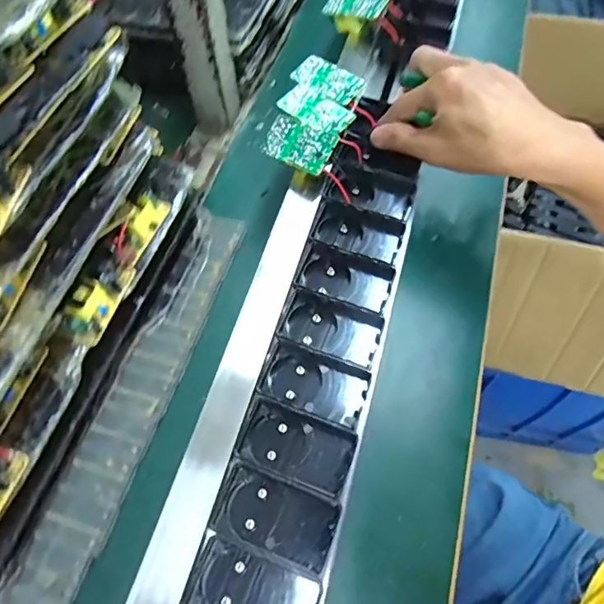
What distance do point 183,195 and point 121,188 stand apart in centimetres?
7.6

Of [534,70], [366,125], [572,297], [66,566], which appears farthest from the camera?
[534,70]

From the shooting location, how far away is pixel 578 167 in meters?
0.33

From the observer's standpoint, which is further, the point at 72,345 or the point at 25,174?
the point at 72,345

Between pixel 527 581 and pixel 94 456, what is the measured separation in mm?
388

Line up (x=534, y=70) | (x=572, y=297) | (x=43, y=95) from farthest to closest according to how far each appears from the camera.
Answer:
(x=534, y=70) > (x=572, y=297) > (x=43, y=95)

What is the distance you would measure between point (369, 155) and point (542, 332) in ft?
0.99

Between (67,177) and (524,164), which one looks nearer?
(67,177)

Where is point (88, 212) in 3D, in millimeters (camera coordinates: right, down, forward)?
(-146, -61, 326)

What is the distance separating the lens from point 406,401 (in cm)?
39.1

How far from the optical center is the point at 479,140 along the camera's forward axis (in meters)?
0.35

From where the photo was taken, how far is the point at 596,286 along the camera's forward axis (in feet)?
1.65

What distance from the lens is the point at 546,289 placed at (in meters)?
0.52

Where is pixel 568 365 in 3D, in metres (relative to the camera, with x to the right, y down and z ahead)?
(0.325, 0.078, 0.584)

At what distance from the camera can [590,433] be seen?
3.350 feet

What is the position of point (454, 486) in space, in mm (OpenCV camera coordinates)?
(115, 139, 360)

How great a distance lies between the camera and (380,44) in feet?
1.65

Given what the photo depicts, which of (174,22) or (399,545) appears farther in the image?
(174,22)

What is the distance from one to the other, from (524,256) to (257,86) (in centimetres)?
35.5

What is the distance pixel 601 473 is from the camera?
1053 millimetres

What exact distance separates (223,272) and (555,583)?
40.6 centimetres

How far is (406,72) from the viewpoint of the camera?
40.7 centimetres

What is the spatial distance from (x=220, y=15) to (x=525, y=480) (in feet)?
3.44
